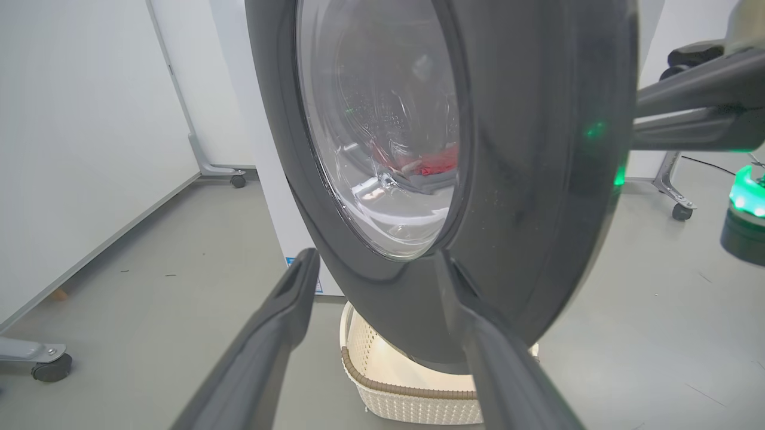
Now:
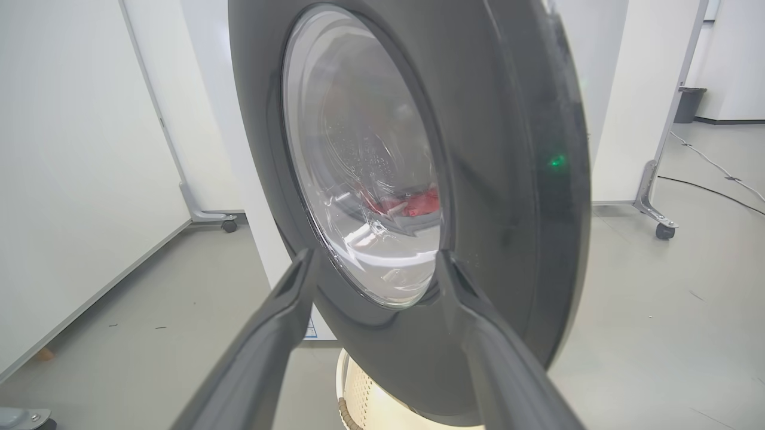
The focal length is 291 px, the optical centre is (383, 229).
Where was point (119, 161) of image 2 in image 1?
[127, 108]
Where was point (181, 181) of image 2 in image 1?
[190, 132]
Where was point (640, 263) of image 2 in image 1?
[653, 242]
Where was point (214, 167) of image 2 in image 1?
[223, 119]
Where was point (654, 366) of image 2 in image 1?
[653, 342]
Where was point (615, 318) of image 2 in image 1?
[620, 294]
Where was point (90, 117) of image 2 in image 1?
[97, 60]
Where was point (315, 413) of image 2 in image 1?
[317, 362]
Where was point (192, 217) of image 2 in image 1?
[201, 170]
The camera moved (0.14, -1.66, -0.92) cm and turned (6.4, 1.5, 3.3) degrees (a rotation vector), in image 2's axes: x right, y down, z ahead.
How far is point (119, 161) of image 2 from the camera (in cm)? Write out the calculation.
Same point in image 1: (127, 108)
Lens distortion: too large to triangulate
Depth ≈ 92.4 cm
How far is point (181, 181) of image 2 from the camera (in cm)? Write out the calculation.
Same point in image 1: (190, 132)
Lens distortion: small
Without the rotation = (190, 132) rotated by (-6.4, -1.5, -3.3) degrees = (180, 177)
Disparity in y = 177 − 181 = -4 px, too small to triangulate
Depth ≈ 120.6 cm
